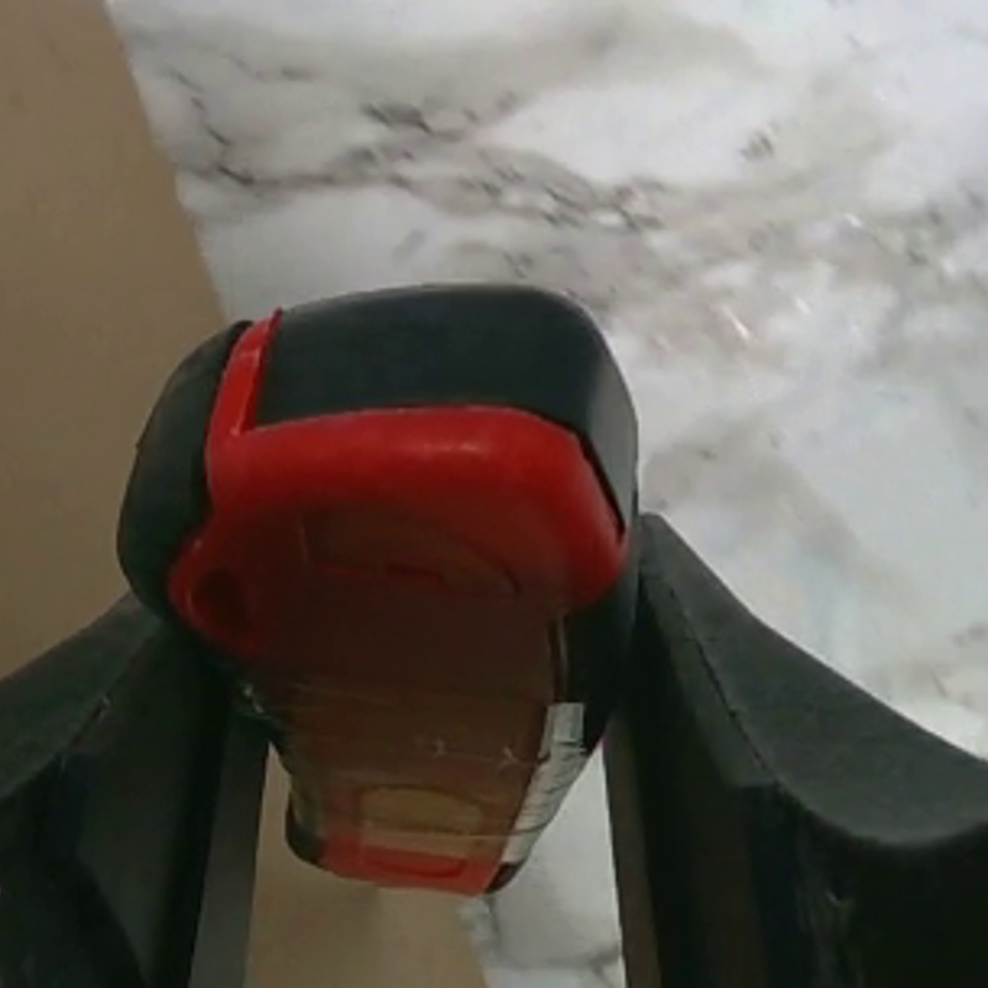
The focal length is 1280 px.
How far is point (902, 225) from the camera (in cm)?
28.8
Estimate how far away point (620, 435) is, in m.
0.087
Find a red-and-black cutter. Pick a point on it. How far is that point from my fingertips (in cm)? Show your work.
Where the fingertips would meet: at (449, 545), depth ≈ 14.9 cm
Red-and-black cutter: at (377, 500), depth ≈ 8.1 cm
Ahead = object depth − fingertip depth = 8.1 − 14.9 = -6.8 cm
Right of the fingertips ≈ -0.2 cm
Down from the fingertips ≈ -1.2 cm
Distance = √(ahead² + right² + down²) = √((-6.8)² + (-0.2)² + (-1.2)²) = 6.9 cm
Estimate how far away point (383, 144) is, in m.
0.292
